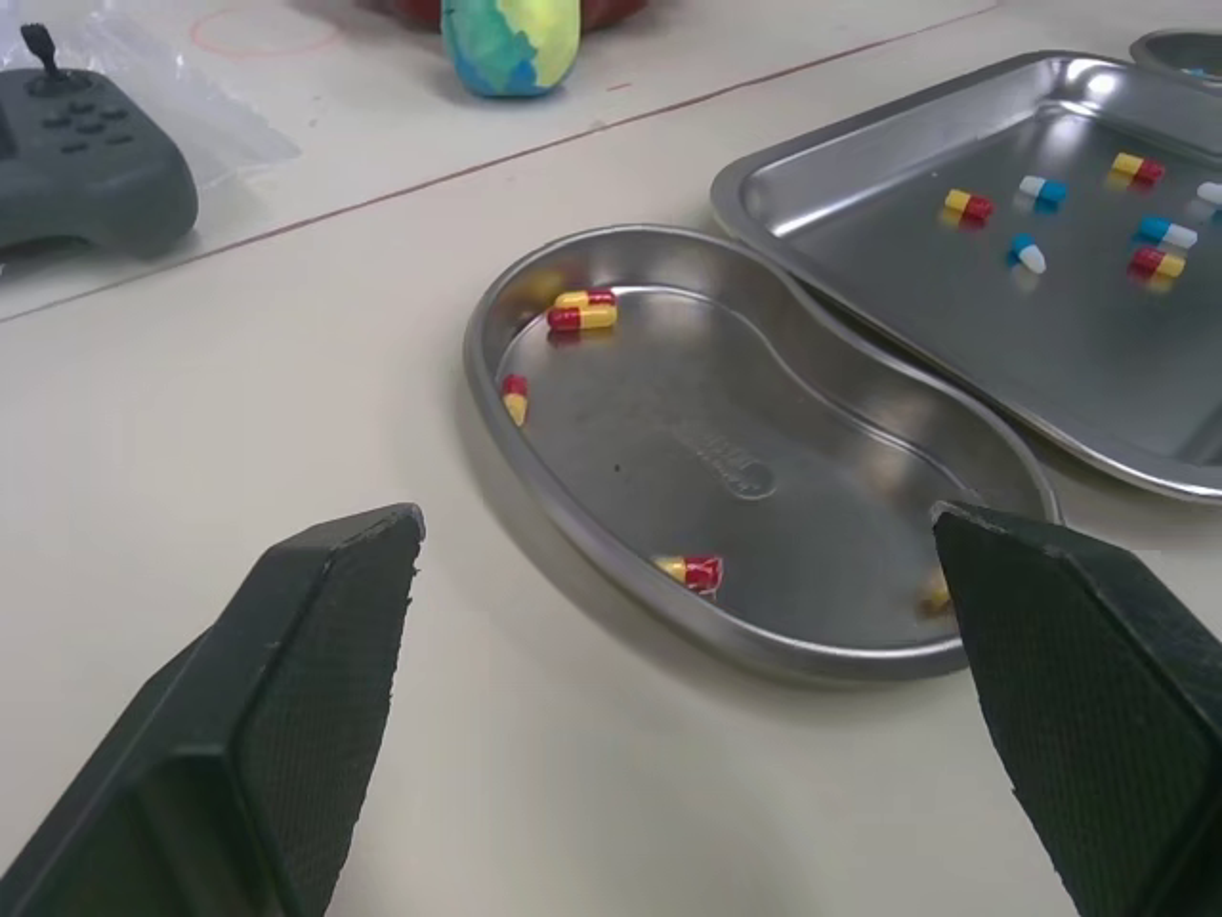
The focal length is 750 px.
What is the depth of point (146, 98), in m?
0.298
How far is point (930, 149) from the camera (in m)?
0.356
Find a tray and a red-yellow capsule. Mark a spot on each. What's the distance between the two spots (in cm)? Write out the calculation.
Tray: at (728, 425), depth ≈ 22.5 cm
Red-yellow capsule: at (516, 383), depth ≈ 22.4 cm
Difference in the image plane ≈ 6.4 cm
Depth difference = 22.5 - 22.4 = 0.1 cm
Distance = sqrt(difference in the image plane^2 + depth difference^2) = sqrt(6.4^2 + 0.1^2) = 6.4 cm
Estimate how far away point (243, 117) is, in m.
0.320
